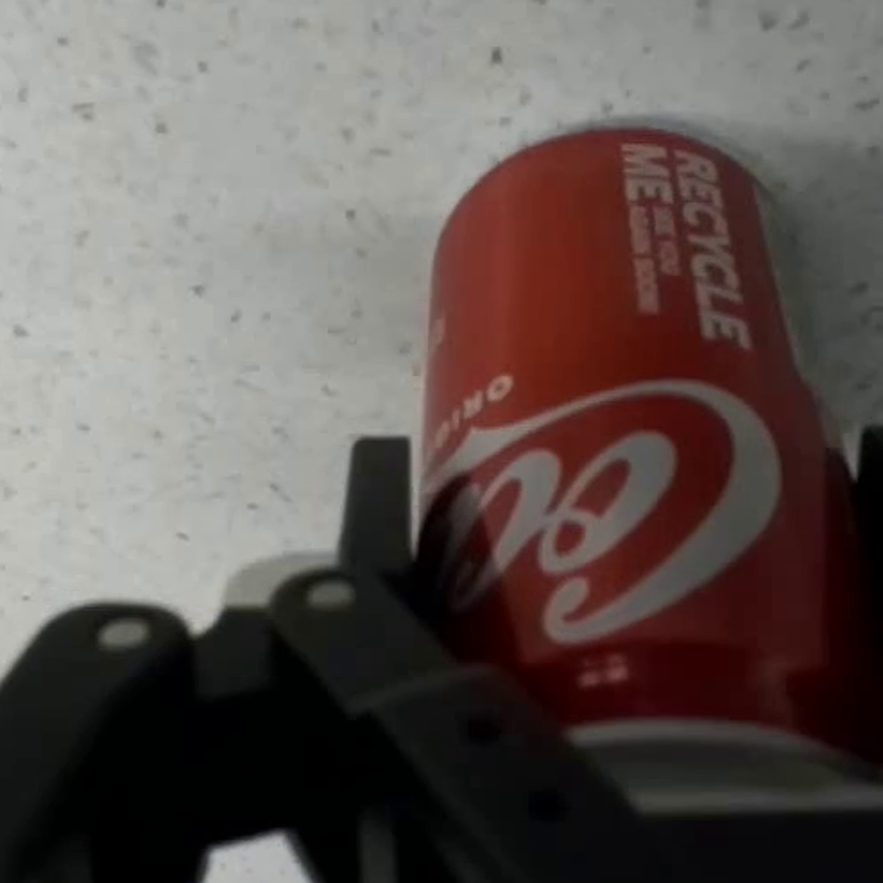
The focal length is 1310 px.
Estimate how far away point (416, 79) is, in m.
0.197
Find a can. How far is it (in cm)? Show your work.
Pixel: (609, 269)
Edge pixels: (440, 540), (832, 433)
Apparent span = sqrt((832 - 440)^2 + (540 - 433)^2) = 406 px
True span: about 4.9 cm
Distance = focal length * true span / apparent span = 1310 * 4.9 / 406 = 15.8 cm
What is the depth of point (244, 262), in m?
0.223
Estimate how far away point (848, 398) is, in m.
0.233
